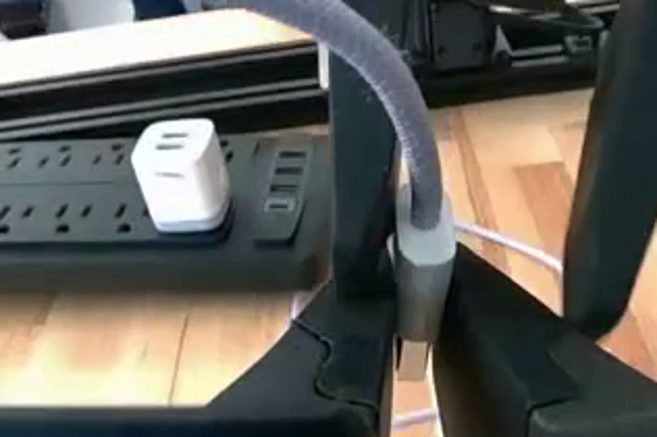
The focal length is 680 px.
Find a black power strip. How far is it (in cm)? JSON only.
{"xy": [55, 192], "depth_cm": 33.6}
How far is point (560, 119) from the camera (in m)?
0.386
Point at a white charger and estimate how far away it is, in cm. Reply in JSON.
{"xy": [179, 173], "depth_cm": 28.9}
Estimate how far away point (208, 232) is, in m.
0.306
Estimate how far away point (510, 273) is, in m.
0.303
